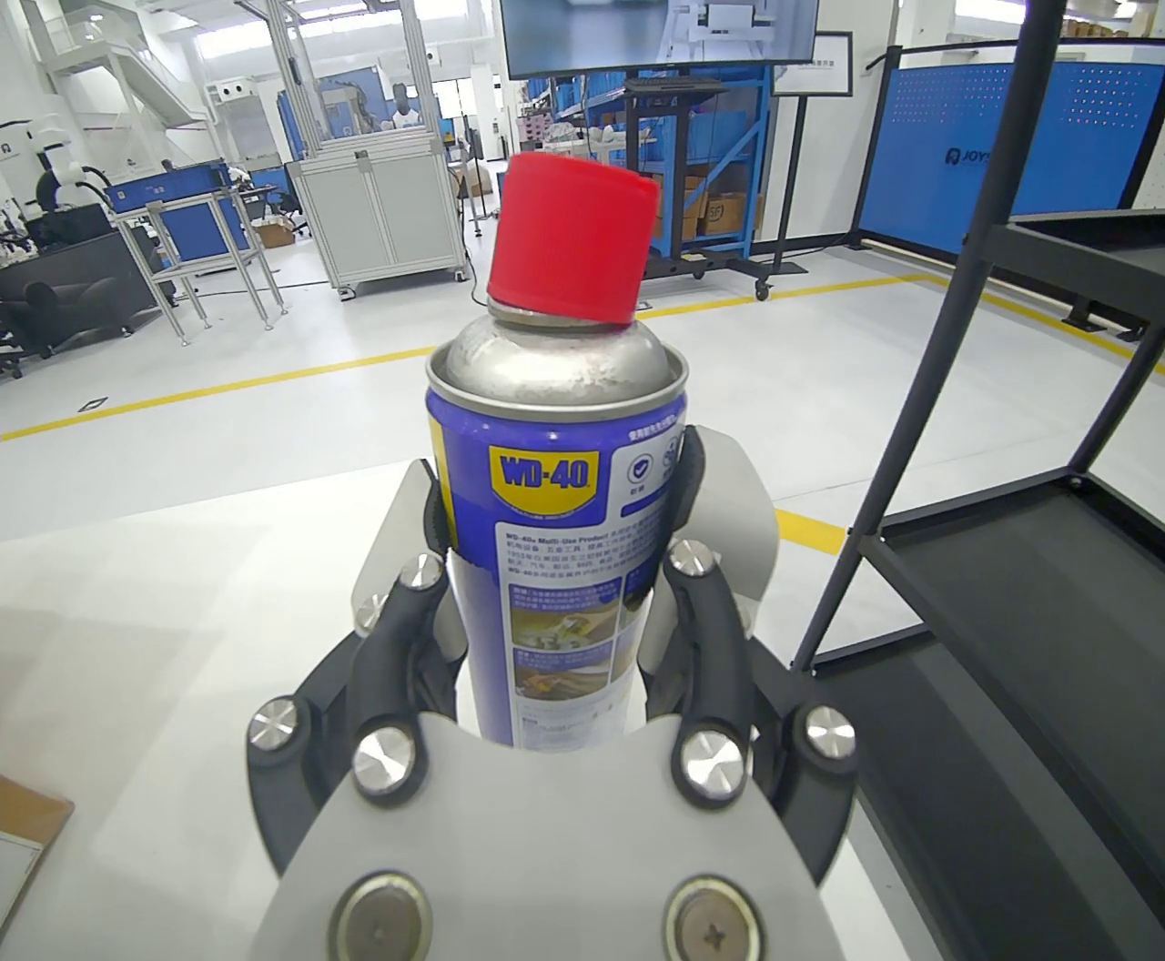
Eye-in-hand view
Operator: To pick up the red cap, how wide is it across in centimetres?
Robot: 2.9 cm
